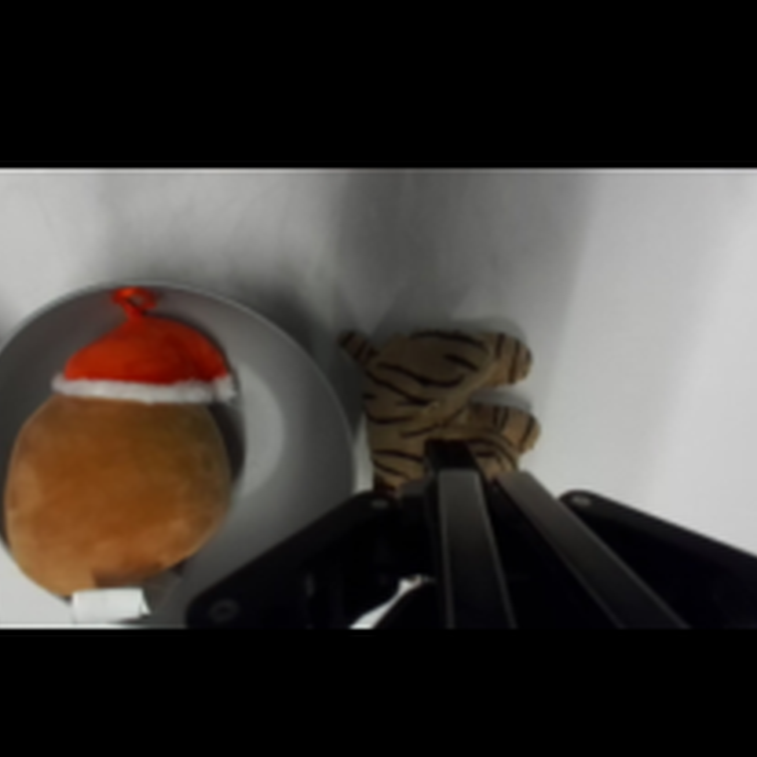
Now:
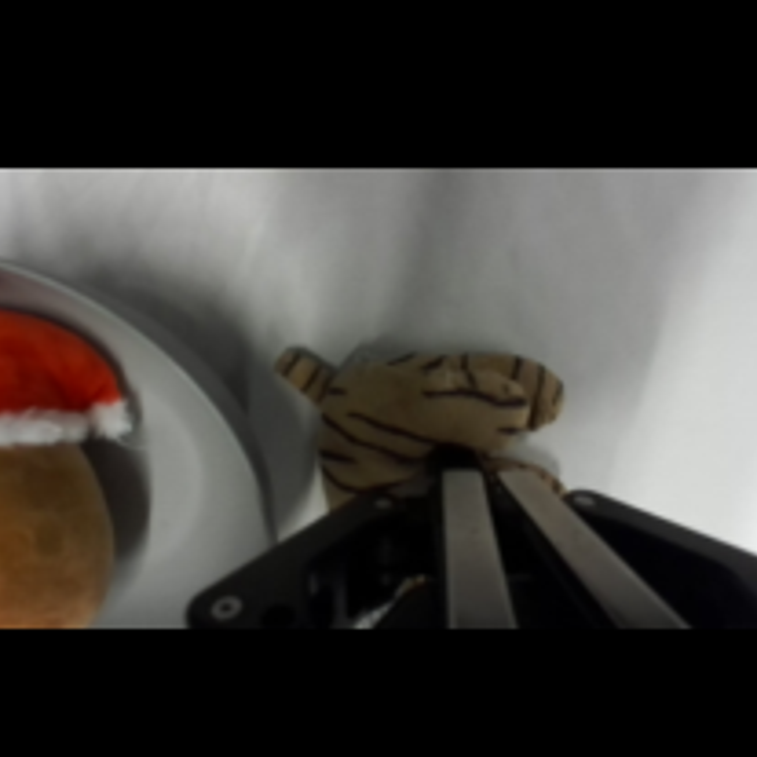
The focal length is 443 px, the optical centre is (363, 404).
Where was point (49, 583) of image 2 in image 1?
[209, 489]
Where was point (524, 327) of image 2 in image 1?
[502, 310]
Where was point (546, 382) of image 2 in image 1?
[520, 350]
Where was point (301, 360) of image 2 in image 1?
[353, 337]
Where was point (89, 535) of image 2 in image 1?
[223, 463]
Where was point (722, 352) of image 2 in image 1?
[639, 321]
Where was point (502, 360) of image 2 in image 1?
[489, 336]
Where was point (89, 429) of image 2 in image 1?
[213, 395]
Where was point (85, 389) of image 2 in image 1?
[210, 368]
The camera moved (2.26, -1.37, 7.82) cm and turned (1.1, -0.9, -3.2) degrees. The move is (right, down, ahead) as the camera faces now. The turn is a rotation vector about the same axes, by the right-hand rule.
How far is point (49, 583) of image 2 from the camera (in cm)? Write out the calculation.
Match in image 1: (209, 489)
Lens distortion: small
With the camera's turn undone = (209, 489) rotated by (-1.1, 0.9, 3.2) degrees = (211, 489)
Parallax in x = 211 - 49 = 162 px
Pixels from centre = 211 - 363 = -152 px
Depth = (focal length · move right - pixels from centre · move ahead) / parallax = (443 · 2.26 - (-152) · 7.82) / 162 = (1001.18 - (-1188.64)) / 162 = 2189.82 / 162 = 13.5 cm
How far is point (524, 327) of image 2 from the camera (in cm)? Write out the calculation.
Match in image 1: (502, 310)
Lens distortion: small
With the camera's turn undone = (502, 310) rotated by (-1.1, 0.9, 3.2) degrees = (514, 326)
Parallax in x = 514 - 524 = -10 px
Pixels from centre = 514 - 363 = 151 px
Depth = (focal length · move right - pixels from centre · move ahead) / parallax = (443 · 2.26 - 151 · 7.82) / (-10) = (1001.18 - 1180.82) / (-10) = -179.64 / (-10) = 18.0 cm
